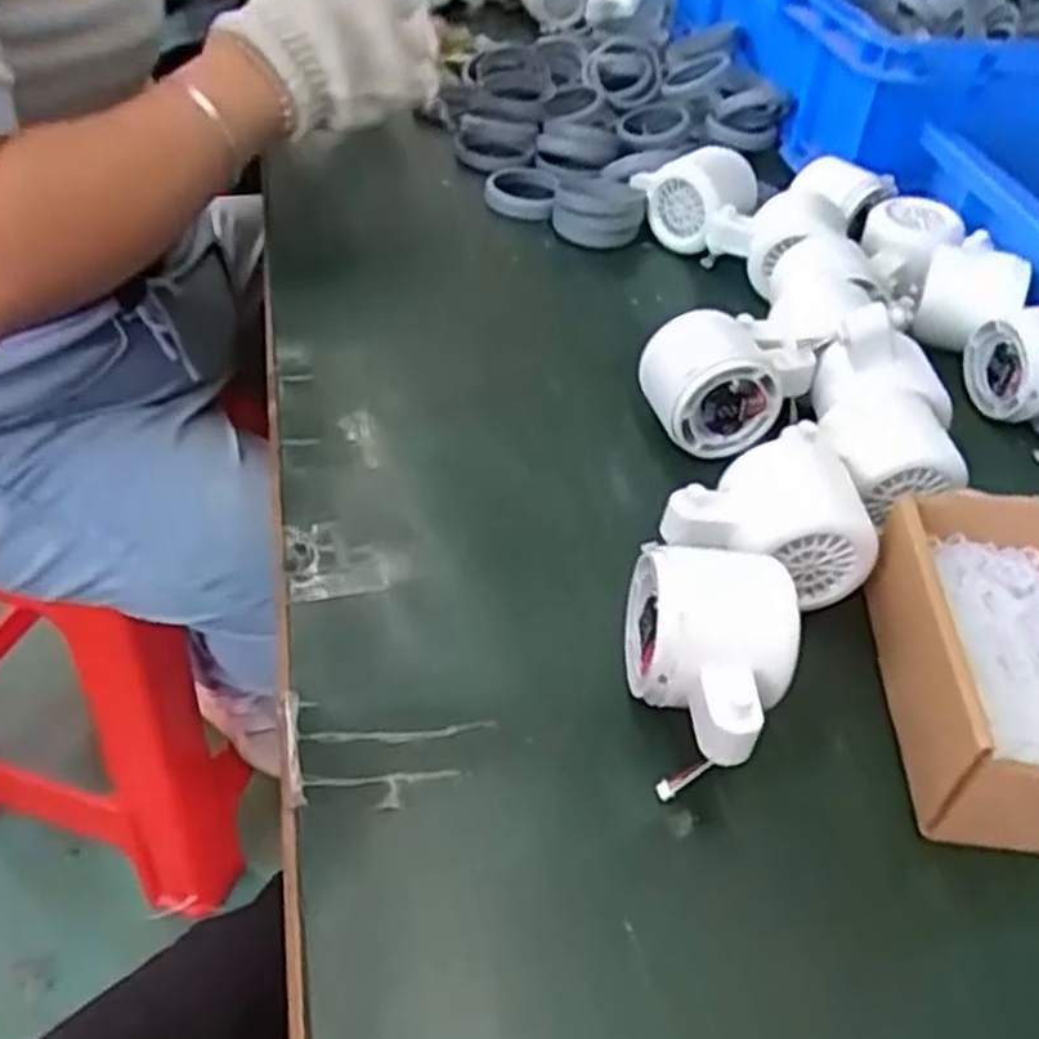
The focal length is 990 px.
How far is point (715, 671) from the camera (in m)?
0.332
